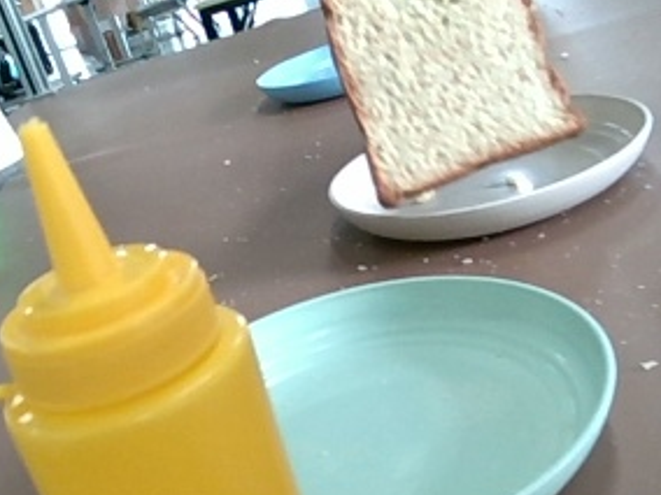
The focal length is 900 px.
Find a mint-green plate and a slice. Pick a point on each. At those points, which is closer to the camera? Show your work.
Mint-green plate: at (438, 403), depth ≈ 36.6 cm
Slice: at (455, 89), depth ≈ 51.0 cm
Comparison: 36.6 < 51.0
Answer: mint-green plate
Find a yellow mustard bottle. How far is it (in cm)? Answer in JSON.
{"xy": [140, 410], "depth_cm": 14.9}
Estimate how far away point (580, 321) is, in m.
0.35
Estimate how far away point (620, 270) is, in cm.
42.9
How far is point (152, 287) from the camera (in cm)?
15.4
